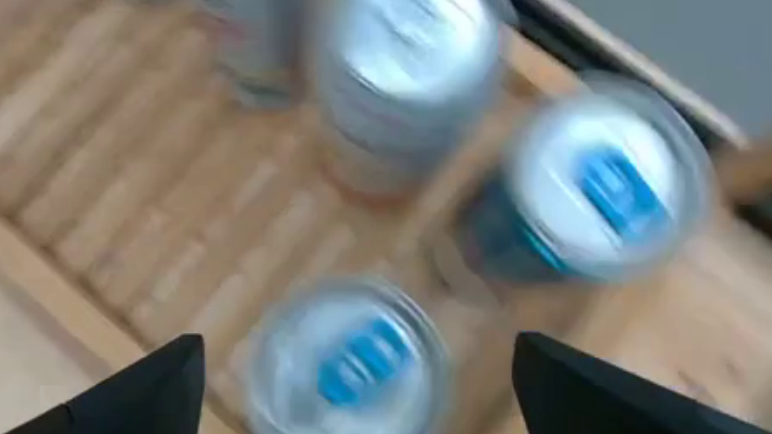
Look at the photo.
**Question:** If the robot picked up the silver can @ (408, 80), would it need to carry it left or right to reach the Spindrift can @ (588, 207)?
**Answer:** Right.

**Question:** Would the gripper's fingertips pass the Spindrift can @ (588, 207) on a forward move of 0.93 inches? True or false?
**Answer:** False.

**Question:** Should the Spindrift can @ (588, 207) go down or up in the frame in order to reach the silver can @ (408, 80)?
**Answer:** Up.

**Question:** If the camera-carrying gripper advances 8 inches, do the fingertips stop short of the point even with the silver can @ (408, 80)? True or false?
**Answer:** False.

